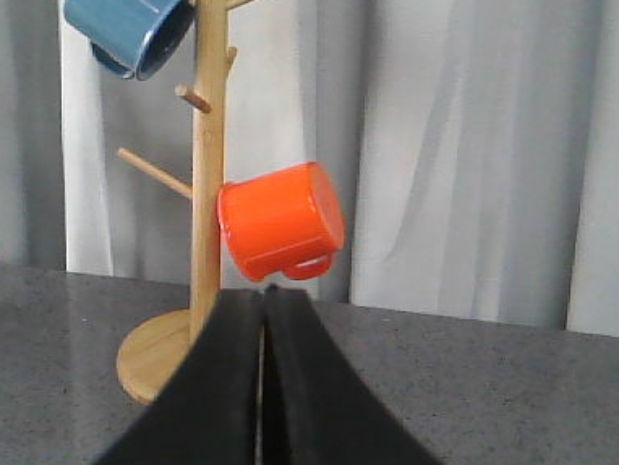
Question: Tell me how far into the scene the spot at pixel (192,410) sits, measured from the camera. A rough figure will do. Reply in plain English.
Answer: The camera is 81 mm from the spot at pixel (192,410).

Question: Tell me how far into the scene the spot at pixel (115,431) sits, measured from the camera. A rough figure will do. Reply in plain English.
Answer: The camera is 549 mm from the spot at pixel (115,431).

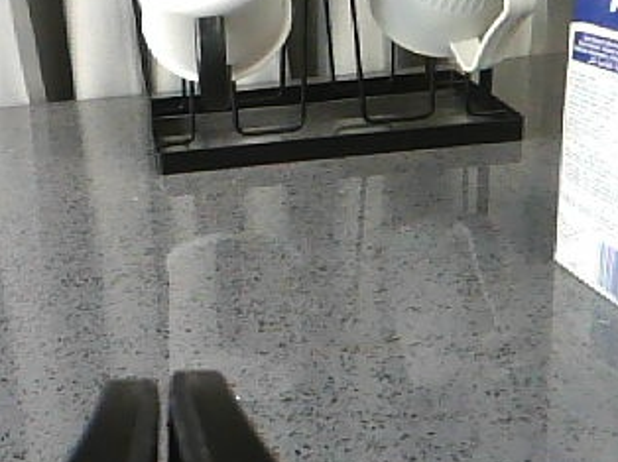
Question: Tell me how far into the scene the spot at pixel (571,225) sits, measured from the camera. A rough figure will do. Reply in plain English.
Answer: The camera is 431 mm from the spot at pixel (571,225).

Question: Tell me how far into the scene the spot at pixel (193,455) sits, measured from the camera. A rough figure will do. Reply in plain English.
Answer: The camera is 92 mm from the spot at pixel (193,455).

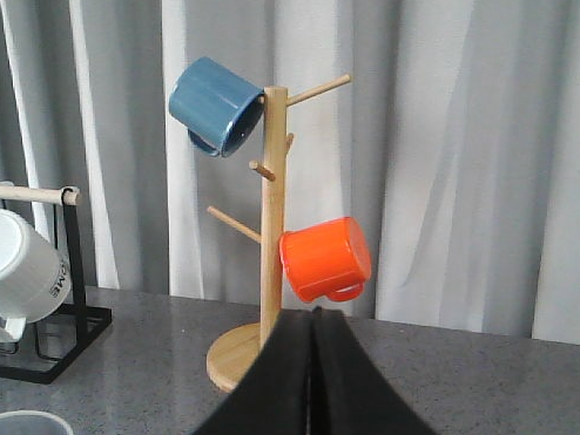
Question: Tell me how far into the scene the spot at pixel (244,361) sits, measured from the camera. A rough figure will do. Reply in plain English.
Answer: The camera is 603 mm from the spot at pixel (244,361).

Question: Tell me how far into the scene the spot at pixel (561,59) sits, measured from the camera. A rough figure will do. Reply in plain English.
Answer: The camera is 585 mm from the spot at pixel (561,59).

